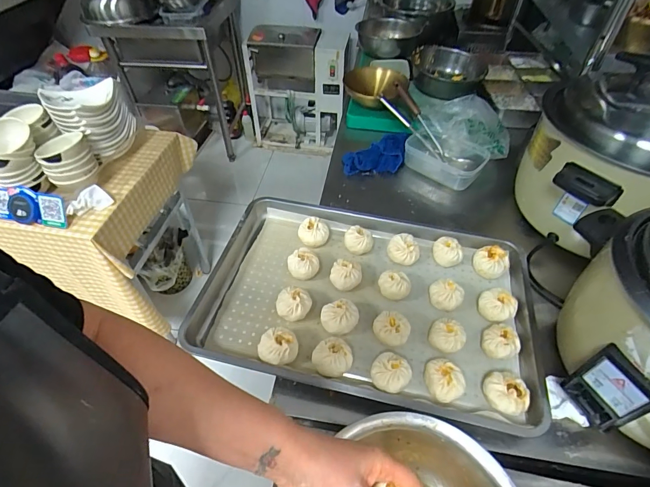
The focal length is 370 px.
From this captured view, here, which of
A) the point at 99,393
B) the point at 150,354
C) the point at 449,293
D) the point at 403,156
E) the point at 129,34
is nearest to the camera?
the point at 99,393

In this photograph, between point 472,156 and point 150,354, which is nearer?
point 150,354

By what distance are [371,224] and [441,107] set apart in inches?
17.11

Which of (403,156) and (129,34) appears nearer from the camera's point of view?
(403,156)

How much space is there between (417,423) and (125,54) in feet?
7.266

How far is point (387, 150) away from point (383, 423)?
28.19 inches

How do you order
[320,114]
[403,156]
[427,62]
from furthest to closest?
1. [320,114]
2. [427,62]
3. [403,156]

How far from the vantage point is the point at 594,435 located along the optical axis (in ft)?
1.862

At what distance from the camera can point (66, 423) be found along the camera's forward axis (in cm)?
21.0

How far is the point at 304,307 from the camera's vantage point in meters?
0.656

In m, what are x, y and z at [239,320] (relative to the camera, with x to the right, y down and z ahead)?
(-0.157, 0.141, 0.678)

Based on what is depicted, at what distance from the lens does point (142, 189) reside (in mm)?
1115

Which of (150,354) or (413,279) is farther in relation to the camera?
(413,279)

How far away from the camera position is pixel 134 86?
6.733ft

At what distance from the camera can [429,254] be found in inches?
30.95

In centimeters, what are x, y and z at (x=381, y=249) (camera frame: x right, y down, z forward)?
(12.3, 1.4, 80.2)

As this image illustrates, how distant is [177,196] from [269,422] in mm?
1216

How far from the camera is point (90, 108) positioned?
3.256 feet

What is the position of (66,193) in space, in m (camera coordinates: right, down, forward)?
(-0.712, -0.137, 1.011)

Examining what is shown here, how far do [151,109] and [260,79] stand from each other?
2.174 ft

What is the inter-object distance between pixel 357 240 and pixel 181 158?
0.863m

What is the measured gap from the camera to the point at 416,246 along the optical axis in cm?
74.9

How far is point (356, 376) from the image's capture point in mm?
610
